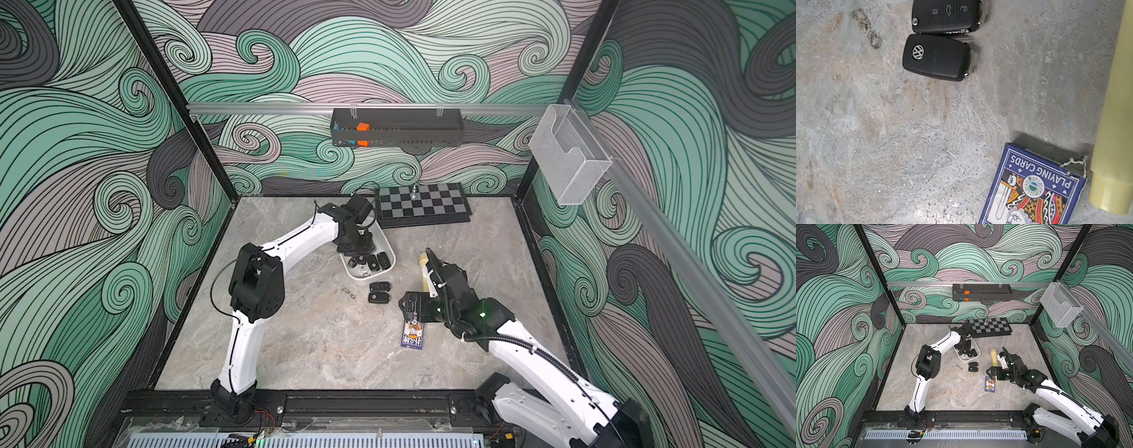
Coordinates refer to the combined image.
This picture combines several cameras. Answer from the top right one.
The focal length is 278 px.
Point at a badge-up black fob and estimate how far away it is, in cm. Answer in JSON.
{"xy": [937, 56], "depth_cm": 24.9}
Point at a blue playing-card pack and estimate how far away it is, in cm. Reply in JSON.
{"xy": [1025, 219], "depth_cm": 20.5}
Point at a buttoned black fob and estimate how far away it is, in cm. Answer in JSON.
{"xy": [946, 11], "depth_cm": 24.5}
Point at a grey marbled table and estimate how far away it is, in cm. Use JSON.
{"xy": [810, 142], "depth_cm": 32.8}
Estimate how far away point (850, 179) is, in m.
0.299
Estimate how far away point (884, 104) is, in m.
0.288
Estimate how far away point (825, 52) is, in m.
0.330
